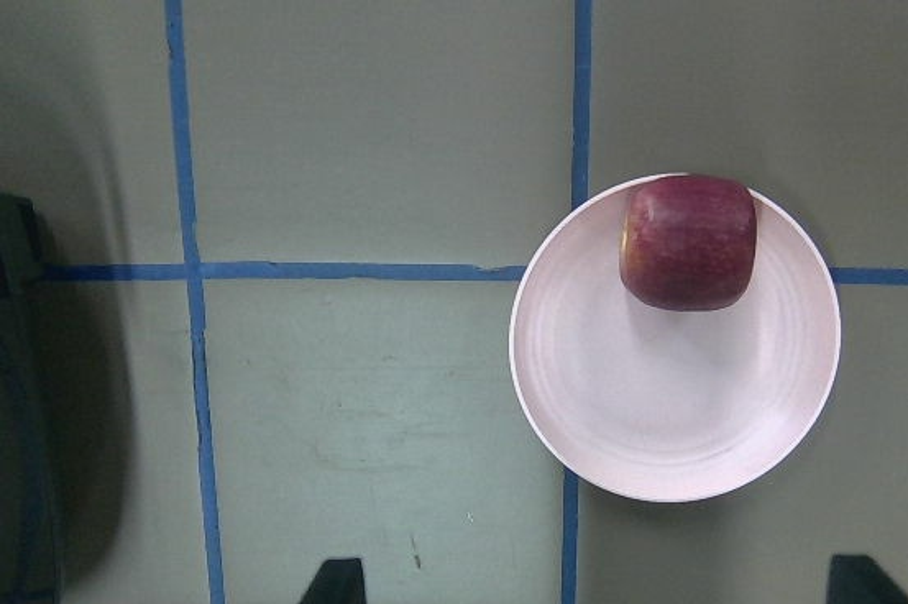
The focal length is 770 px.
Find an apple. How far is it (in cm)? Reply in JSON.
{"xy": [687, 242], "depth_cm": 39.1}
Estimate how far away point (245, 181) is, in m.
0.465
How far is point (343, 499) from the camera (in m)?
0.507
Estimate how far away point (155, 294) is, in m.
0.479
